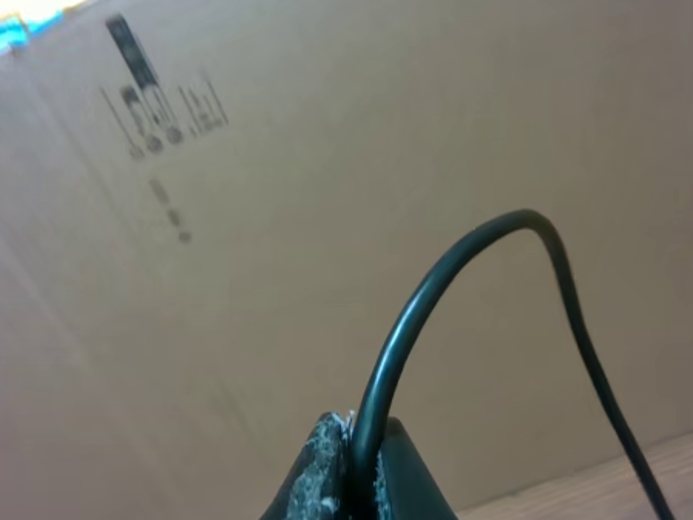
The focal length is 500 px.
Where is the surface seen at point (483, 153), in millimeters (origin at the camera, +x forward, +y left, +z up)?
(529, -148, 114)

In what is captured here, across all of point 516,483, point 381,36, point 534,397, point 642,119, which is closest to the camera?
point 381,36

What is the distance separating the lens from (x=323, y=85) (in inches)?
19.54

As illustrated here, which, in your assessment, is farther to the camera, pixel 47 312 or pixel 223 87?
pixel 47 312

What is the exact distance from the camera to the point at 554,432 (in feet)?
2.193

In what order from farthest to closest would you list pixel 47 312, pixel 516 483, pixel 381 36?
pixel 516 483, pixel 47 312, pixel 381 36

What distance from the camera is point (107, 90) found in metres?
0.494

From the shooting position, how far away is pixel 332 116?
50.9 cm

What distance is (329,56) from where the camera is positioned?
486mm

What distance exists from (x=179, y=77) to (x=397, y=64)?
0.212 meters

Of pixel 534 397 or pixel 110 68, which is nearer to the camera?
pixel 110 68

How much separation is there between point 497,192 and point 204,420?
45.6 cm

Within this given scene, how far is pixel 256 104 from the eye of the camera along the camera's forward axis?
0.502 metres

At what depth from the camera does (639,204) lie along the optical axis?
0.555m

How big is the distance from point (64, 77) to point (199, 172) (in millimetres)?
149

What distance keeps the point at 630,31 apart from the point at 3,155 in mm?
643

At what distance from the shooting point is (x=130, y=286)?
0.574 metres

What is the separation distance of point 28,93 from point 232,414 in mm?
419

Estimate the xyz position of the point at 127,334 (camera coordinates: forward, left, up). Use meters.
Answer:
(0.596, 0.254, -0.086)

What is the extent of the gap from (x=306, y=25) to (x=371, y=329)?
339 millimetres

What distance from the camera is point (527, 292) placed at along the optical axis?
0.592 m

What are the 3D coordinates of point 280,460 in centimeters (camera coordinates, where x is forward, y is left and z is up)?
(67.2, 8.7, -26.7)

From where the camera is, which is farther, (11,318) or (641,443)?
(641,443)
